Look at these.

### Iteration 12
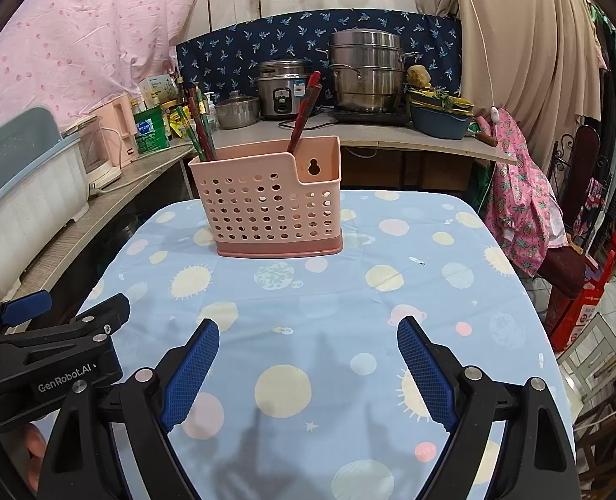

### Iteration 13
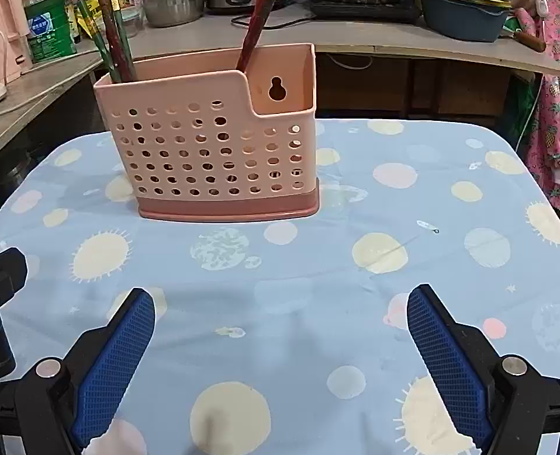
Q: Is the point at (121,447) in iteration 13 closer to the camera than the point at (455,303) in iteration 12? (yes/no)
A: Yes.
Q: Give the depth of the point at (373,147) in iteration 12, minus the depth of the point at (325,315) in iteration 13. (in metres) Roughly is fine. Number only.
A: 0.43
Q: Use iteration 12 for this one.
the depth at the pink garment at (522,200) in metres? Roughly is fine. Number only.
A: 0.68
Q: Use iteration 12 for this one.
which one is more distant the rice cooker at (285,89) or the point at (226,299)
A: rice cooker at (285,89)
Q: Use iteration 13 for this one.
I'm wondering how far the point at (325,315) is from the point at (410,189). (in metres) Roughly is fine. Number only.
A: 0.17
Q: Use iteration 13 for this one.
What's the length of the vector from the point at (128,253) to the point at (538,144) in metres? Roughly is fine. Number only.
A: 0.97
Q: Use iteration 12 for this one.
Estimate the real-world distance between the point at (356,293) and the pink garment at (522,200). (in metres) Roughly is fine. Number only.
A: 0.85
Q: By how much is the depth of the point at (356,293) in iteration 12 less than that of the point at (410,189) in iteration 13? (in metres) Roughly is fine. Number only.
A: 0.07
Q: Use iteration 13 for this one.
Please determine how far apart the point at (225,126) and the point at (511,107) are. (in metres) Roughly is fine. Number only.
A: 0.89
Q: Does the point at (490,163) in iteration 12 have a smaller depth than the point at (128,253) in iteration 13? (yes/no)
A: No.
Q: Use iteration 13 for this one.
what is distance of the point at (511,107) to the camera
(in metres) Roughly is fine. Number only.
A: 0.80
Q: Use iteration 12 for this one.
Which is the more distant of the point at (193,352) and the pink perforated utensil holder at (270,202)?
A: pink perforated utensil holder at (270,202)
